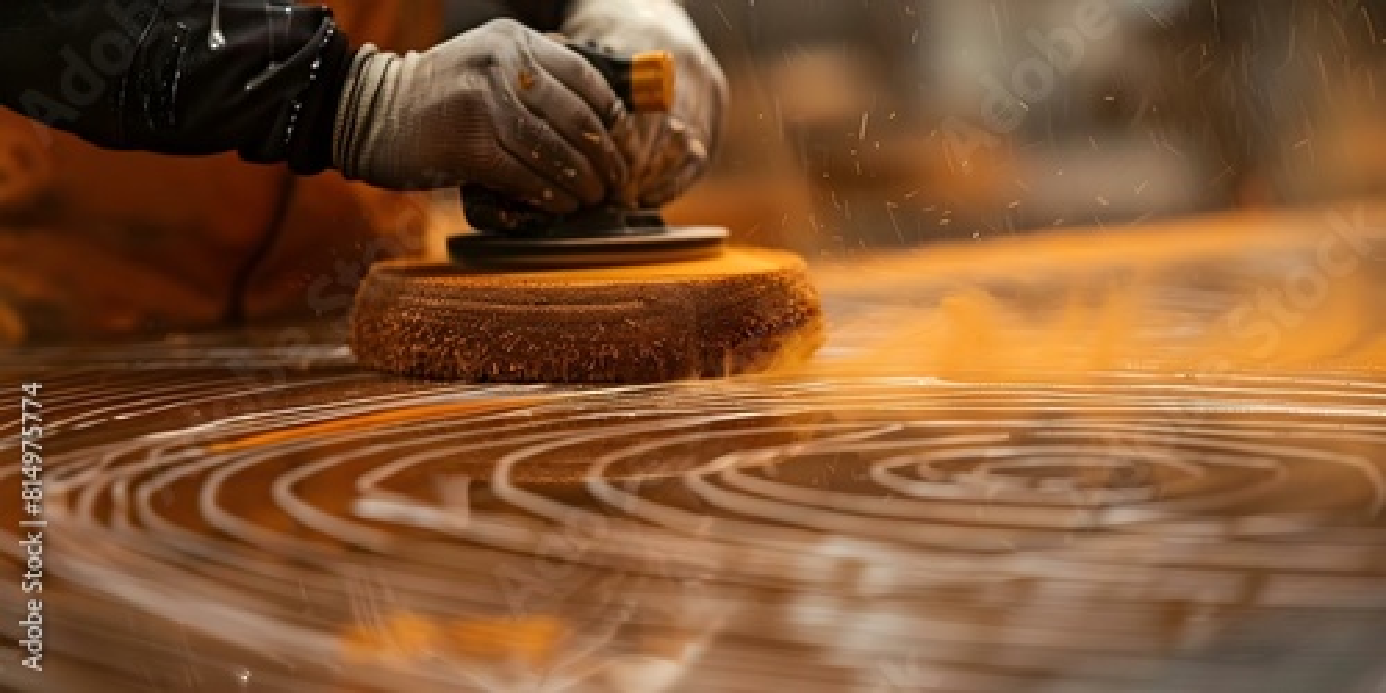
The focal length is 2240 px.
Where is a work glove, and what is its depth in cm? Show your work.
Position in the image: (483, 120)
Edges: (339, 106), (619, 120)
Apparent span = √((619 - 339)² + (120 - 106)²) = 280 px
Actual span ≈ 11.4 cm
Depth = focal length × actual span / apparent span = 2240 × 11.4 / 280 = 91.2 cm
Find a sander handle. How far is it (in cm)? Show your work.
Position in the image: (602, 220)
Edges: (522, 234), (669, 54)
Apparent span = √((669 - 522)² + (234 - 54)²) = 232 px
Actual span ≈ 9.7 cm
Depth = focal length × actual span / apparent span = 2240 × 9.7 / 232 = 93.7 cm
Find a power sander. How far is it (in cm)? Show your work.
Position in the image: (586, 289)
Edges: (353, 311), (802, 273)
Apparent span = √((802 - 353)² + (311 - 273)²) = 451 px
Actual span ≈ 18.1 cm
Depth = focal length × actual span / apparent span = 2240 × 18.1 / 451 = 89.9 cm
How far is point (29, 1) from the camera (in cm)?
85.7
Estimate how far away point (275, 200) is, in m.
1.155
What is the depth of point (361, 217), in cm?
120.2
